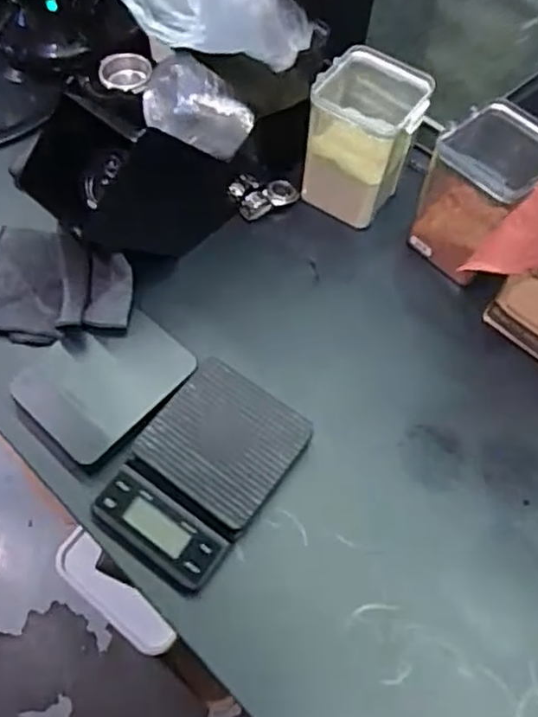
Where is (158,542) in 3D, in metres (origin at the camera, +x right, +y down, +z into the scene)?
(-0.101, 0.165, 0.608)

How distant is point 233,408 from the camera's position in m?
0.66

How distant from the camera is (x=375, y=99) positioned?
2.458ft

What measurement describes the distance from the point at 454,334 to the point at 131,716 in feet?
3.48

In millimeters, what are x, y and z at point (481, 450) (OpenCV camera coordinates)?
(211, 90, 686)

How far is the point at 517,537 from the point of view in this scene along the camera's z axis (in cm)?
64.6

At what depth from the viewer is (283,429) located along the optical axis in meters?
0.65

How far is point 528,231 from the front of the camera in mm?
580

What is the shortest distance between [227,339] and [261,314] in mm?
50

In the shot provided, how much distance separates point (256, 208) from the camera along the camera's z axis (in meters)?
0.80

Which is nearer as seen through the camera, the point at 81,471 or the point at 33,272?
the point at 81,471

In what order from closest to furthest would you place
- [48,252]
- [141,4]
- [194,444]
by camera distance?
[141,4]
[194,444]
[48,252]

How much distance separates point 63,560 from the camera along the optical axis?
1277mm

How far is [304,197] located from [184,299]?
201 millimetres

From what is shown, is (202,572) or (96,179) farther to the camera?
(96,179)

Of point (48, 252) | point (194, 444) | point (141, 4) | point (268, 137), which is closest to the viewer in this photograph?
point (141, 4)

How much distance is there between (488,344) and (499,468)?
14.2cm

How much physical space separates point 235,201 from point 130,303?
0.712ft

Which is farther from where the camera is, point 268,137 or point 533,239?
point 268,137

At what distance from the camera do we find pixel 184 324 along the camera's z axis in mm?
770

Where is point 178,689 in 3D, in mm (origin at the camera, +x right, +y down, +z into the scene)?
(-185, 661, 1366)

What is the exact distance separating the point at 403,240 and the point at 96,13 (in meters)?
0.49

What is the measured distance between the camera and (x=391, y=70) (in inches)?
28.86
